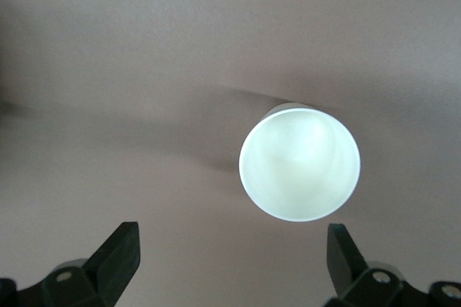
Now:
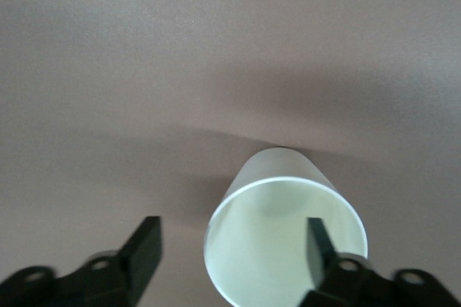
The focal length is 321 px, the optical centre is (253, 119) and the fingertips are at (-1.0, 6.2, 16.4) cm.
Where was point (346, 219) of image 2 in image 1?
[347, 150]
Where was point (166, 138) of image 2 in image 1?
[200, 97]
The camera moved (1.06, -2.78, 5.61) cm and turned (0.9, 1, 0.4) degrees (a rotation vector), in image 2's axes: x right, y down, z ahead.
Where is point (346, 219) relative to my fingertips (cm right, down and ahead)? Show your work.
Match in image 1: (347, 150)
Lens distortion: small
Corrected for the turn = (347, 150) rotated by (-0.9, -1, -0.4) degrees = (341, 154)
Shift in y = 154 - 219 = -65 px
Pixels from centre = 154 - 119 = 35 px
Depth = (focal length · move down - pixels from centre · move ahead) / shift = (321 · (-2.78) - 35 · 5.61) / (-65) = (-892.38 - 196.35) / (-65) = -1088.73 / (-65) = 16.7 cm
Right of the camera = (x - centre x) · depth / focal length = (346 - 253) · 16.7 / 321 = 4.8 cm
Down from the camera = (y - centre y) · depth / focal length = (219 - 119) · 16.7 / 321 = 5.2 cm
Offset = (right, down, depth) - fingertips = (4.8, 5.2, 16.7) - (-1.0, 6.2, 16.4) = (5.8, -1.0, 0.3) cm
Between the fingers? no
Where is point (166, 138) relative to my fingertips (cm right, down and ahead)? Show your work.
Match in image 1: (200, 97)
Lens distortion: small
Corrected for the turn = (200, 97) rotated by (-0.9, -1, -0.4) degrees = (194, 102)
Shift in y = 102 - 138 = -36 px
Pixels from centre = 102 - 119 = -17 px
Depth = (focal length · move down - pixels from centre · move ahead) / shift = (321 · (-2.78) - (-17) · 5.61) / (-36) = (-892.38 - (-95.37)) / (-36) = -797.01 / (-36) = 22.1 cm
Right of the camera = (x - centre x) · depth / focal length = (166 - 253) · 22.1 / 321 = -6.0 cm
Down from the camera = (y - centre y) · depth / focal length = (138 - 119) · 22.1 / 321 = 1.3 cm
Offset = (right, down, depth) - fingertips = (-6.0, 1.3, 22.1) - (-1.0, 6.2, 16.4) = (-5.0, -4.9, 5.7) cm
Between the fingers? no
